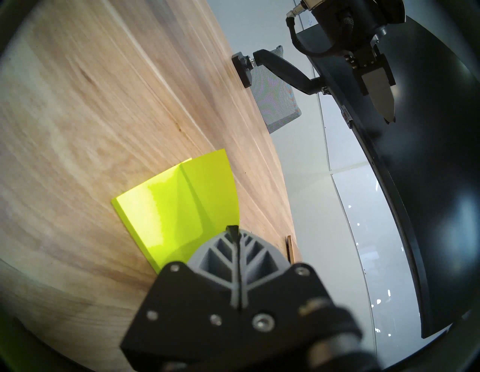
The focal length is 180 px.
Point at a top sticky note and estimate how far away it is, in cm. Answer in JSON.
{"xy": [208, 191], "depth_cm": 13.4}
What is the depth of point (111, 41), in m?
0.11
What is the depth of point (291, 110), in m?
1.17
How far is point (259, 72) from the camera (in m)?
1.08
